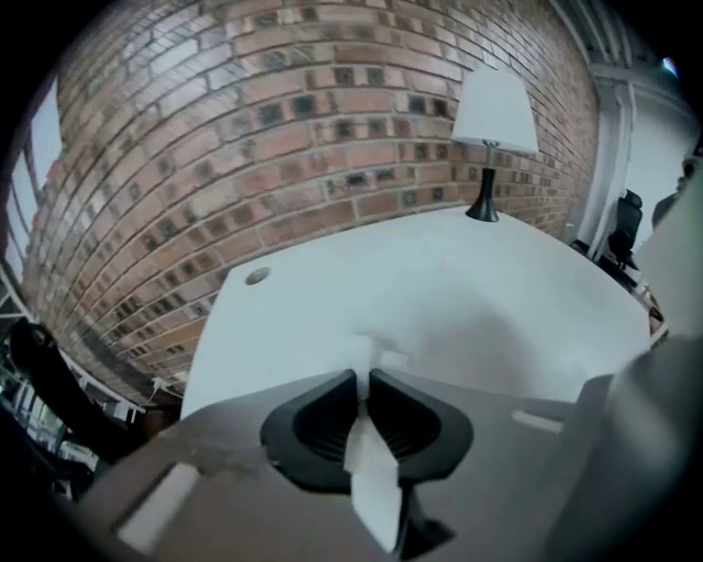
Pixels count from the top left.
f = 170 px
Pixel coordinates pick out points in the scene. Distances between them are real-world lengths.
What is the distance between the point at (414, 298) and the point at (300, 221), measured point to point?
30.9 centimeters
Tell me the distance from the camera to the point at (291, 221).
35.8 centimeters
Compute the depth of the point at (293, 220) in camera coordinates.
35.9 centimeters
how far past the point at (473, 378) is the point at (414, 298), depth-wise
8.6 centimeters
Quick one: the point at (357, 330) or the point at (300, 221), which is farther out from the camera?
the point at (300, 221)
Distance of the point at (285, 346) from the lens?
18.1 centimeters
